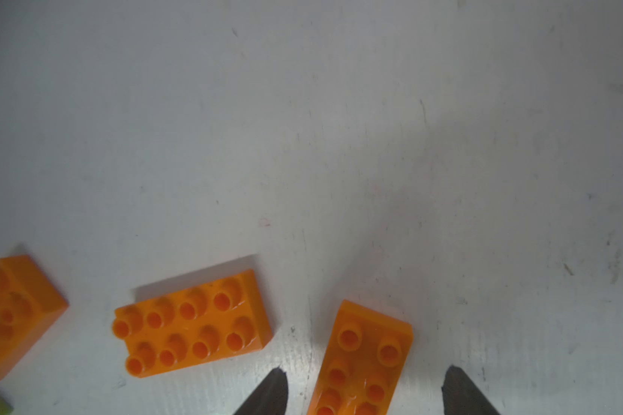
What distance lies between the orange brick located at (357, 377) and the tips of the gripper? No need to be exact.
Approximately 4 millimeters.
